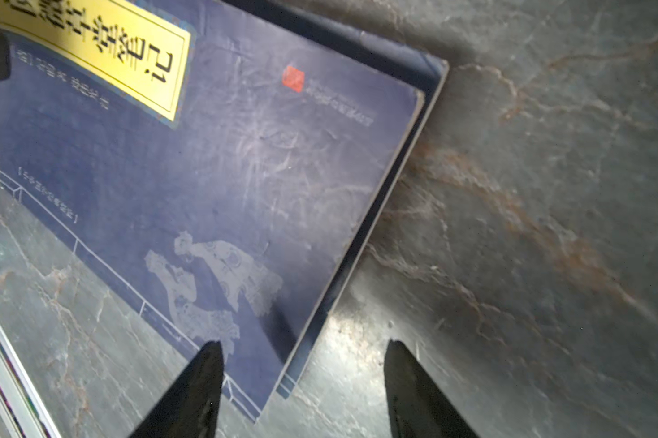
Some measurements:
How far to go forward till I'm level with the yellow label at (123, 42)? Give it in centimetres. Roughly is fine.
6 cm

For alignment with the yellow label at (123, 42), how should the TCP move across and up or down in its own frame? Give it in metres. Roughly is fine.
Left by 0.07 m; up by 0.08 m

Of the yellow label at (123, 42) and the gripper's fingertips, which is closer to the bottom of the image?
The gripper's fingertips

